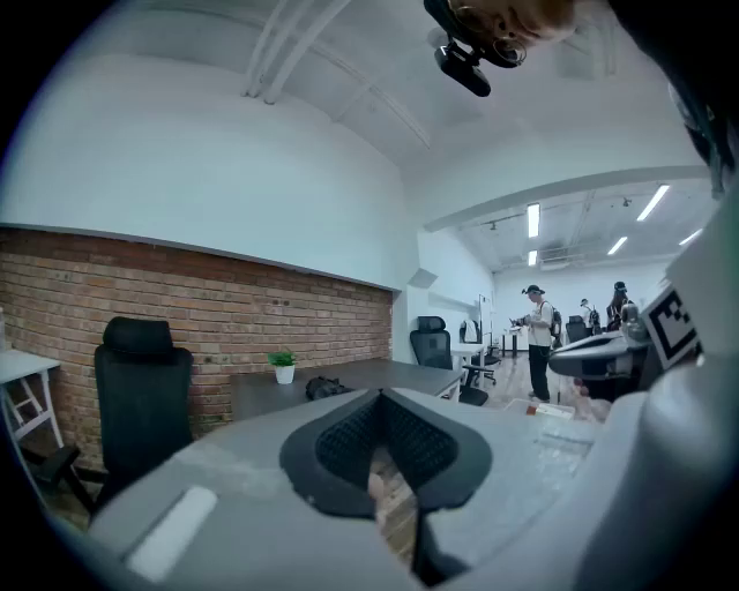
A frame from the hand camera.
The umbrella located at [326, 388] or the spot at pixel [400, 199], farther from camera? the spot at pixel [400, 199]
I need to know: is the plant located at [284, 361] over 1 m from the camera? No
